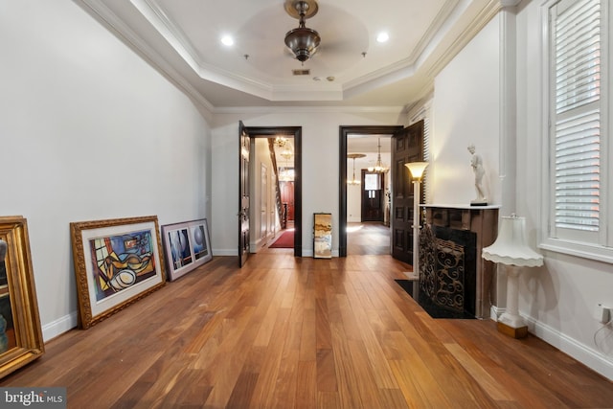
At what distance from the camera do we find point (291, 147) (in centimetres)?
877

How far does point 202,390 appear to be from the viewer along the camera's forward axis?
56.3 inches

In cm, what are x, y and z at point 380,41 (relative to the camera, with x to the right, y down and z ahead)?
(96, -210, 314)

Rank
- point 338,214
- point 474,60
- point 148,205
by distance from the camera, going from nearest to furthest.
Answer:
1. point 474,60
2. point 148,205
3. point 338,214

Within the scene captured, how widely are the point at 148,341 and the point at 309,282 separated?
6.31ft

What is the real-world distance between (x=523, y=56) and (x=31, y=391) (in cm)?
426

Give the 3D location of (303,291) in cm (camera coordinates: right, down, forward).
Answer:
(-4, 108, 300)

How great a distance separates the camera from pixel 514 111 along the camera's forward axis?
7.16ft

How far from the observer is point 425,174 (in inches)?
161

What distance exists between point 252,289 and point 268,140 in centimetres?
462

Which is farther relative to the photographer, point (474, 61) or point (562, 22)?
point (474, 61)

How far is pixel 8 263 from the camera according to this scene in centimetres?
160

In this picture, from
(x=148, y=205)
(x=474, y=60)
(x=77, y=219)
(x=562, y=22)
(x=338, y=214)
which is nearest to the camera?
(x=562, y=22)

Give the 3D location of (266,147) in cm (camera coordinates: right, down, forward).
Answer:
(-107, -152, 654)

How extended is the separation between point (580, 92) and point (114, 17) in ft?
13.3

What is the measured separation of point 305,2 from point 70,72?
222cm

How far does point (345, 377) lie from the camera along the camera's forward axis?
5.00ft

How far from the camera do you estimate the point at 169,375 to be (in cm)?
154

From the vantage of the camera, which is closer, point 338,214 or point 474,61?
point 474,61

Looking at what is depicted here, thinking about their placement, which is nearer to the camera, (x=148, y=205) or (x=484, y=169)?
(x=484, y=169)

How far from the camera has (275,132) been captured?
495cm

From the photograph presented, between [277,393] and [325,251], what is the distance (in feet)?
10.9

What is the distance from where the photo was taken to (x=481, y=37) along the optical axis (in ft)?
8.14
